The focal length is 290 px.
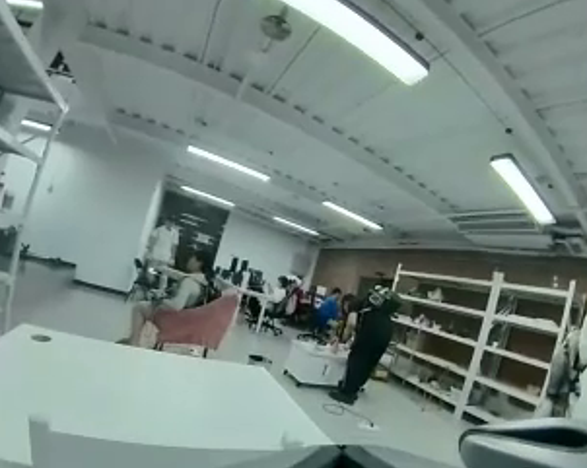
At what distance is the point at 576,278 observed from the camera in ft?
8.944

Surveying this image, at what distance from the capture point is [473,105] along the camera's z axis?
2.128 m

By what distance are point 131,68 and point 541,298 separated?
5734mm

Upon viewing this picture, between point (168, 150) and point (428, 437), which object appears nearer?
point (428, 437)

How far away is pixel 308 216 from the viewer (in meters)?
5.402

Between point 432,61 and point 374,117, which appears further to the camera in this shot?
point 374,117

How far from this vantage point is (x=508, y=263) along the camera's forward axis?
3.682 metres

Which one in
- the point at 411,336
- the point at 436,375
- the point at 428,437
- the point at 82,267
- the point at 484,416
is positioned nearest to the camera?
the point at 428,437

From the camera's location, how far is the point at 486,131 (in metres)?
2.312

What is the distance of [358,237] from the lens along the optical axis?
5362mm

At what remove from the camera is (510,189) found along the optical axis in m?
2.937

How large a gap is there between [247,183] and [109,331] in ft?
10.749

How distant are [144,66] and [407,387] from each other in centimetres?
564.4

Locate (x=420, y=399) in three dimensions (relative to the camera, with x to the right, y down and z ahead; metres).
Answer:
(1.796, 2.319, 3.450)

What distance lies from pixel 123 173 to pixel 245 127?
2836 mm

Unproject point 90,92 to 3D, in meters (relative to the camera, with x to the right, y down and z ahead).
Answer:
(-2.821, -2.063, 3.689)

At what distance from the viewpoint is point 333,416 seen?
7.632 feet

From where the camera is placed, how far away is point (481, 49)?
151.8 centimetres

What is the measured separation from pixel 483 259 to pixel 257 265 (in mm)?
4034

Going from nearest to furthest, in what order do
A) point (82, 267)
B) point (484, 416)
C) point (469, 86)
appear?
point (469, 86), point (484, 416), point (82, 267)

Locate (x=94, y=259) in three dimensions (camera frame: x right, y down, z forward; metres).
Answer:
(-3.772, 0.336, 5.114)

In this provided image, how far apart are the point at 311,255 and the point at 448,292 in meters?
2.693

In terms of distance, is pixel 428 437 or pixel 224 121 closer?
pixel 428 437
